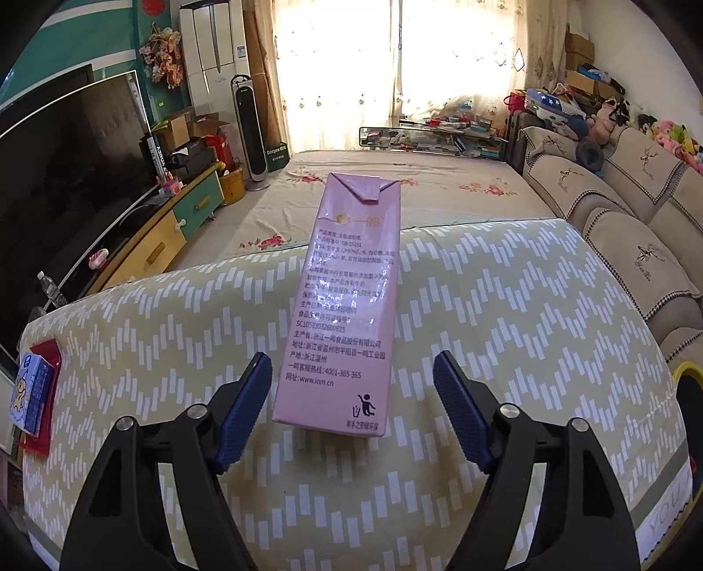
The width of the pink milk carton is 0.04 m.
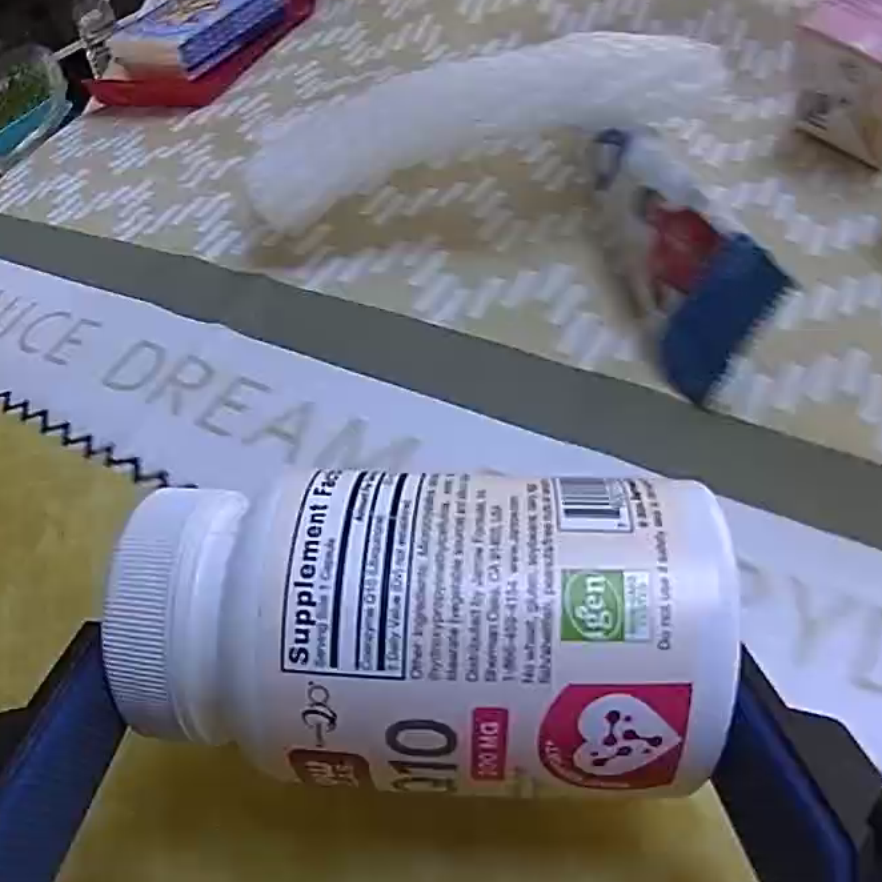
The width of the white supplement bottle is 0.04 m.
